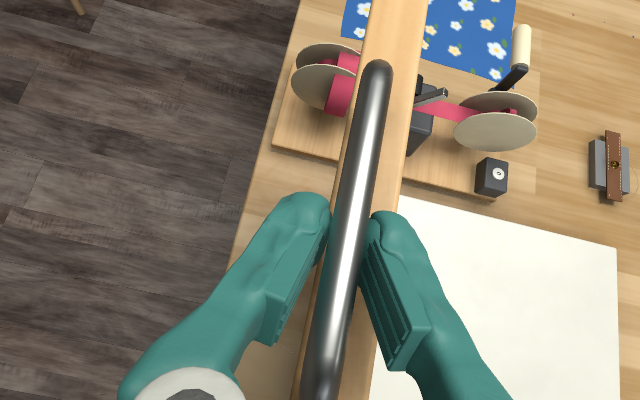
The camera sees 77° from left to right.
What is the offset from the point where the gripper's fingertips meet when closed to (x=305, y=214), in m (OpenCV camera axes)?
(-0.010, -0.006, -0.017)

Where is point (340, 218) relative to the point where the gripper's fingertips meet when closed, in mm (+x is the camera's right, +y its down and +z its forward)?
(-1, -5, -16)

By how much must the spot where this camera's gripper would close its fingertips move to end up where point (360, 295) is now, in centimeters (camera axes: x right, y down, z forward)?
(0.7, 2.3, 1.5)

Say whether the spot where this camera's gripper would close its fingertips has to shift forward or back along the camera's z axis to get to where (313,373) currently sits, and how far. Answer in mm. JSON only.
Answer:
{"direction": "back", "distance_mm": 28}

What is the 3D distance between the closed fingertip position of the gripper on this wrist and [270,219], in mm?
27

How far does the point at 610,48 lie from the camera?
0.731 meters

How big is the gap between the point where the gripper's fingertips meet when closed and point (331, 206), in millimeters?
27

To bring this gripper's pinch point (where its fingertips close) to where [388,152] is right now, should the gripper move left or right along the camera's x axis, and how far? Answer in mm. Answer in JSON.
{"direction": "right", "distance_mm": 20}

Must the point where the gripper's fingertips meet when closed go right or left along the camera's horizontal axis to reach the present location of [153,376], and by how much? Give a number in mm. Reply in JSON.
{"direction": "left", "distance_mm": 33}

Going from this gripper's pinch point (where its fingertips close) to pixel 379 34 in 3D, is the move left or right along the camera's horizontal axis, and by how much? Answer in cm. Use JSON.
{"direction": "right", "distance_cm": 1.9}

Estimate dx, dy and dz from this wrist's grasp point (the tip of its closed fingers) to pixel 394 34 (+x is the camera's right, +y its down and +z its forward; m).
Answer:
(0.025, -0.080, 0.049)

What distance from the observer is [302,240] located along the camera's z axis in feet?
0.332

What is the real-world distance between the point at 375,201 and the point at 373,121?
0.041m

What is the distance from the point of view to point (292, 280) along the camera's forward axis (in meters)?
0.089

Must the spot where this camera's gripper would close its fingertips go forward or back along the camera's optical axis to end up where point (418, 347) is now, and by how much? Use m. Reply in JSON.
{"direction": "back", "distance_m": 0.033}

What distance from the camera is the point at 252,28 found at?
1.683 metres

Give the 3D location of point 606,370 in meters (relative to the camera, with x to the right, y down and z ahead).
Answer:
(0.384, 0.228, 0.540)

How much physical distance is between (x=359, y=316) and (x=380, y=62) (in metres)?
0.082

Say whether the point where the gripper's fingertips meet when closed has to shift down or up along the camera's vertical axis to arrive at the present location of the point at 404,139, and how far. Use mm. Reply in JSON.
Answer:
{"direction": "up", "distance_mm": 33}

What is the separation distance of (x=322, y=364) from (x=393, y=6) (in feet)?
0.497
